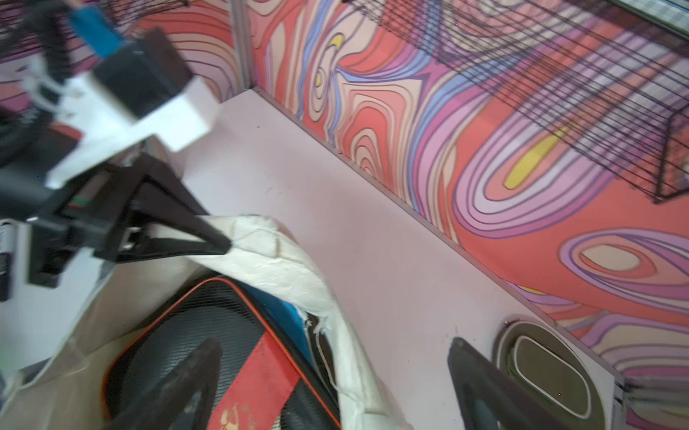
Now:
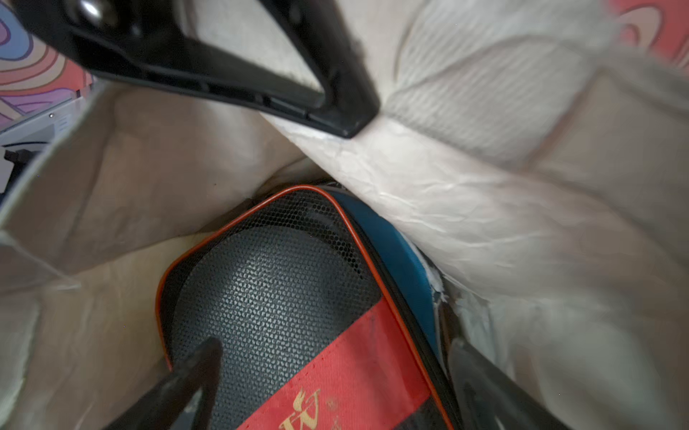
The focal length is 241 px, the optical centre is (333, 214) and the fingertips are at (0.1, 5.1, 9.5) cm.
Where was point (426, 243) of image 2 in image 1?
[274, 293]
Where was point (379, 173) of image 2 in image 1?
[240, 266]
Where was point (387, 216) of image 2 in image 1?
[251, 285]
